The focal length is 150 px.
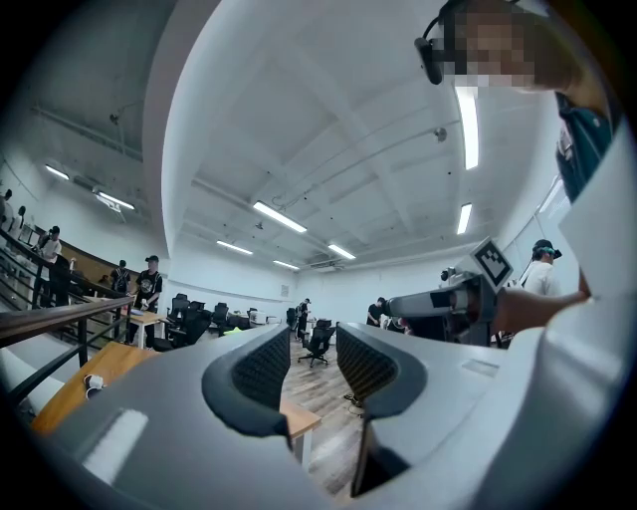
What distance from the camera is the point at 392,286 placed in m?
4.586

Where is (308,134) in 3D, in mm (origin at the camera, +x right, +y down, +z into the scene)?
(-88, -1956, 2135)

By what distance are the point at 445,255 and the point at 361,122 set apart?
443.7 cm

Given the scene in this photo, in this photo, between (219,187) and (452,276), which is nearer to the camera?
(452,276)

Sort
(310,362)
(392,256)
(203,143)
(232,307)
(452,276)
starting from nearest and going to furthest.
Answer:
(452,276)
(203,143)
(310,362)
(392,256)
(232,307)

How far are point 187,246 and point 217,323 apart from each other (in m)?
2.970

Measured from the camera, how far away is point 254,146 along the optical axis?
2.209 meters

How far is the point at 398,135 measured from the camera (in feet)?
6.451

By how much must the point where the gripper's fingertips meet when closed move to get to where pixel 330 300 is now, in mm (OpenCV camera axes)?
(696, 1913, 5694)

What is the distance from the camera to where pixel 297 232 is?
4633mm

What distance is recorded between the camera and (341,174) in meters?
2.864

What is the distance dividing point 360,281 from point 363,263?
2.335 ft

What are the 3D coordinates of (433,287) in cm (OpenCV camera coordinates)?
(358.3, 107.5, 369.8)

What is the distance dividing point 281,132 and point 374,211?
2.955 meters

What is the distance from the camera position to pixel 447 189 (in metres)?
2.777

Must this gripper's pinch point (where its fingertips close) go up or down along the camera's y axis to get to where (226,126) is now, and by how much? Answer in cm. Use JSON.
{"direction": "up", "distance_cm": 208.9}

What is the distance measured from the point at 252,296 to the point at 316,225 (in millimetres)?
4050

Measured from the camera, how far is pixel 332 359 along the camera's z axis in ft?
10.429

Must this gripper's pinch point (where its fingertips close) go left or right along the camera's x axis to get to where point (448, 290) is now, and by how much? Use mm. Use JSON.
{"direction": "right", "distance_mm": 146}

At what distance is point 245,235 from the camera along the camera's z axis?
508.5cm

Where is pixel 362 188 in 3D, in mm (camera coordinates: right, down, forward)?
(1119, -1423, 3149)

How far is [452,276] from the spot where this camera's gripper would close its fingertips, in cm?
22.0

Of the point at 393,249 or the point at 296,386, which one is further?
the point at 393,249

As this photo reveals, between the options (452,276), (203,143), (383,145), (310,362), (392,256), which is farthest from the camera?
(392,256)

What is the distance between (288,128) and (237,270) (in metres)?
5.387

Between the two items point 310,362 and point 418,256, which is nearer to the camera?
point 310,362

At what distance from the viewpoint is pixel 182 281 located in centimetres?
420.6
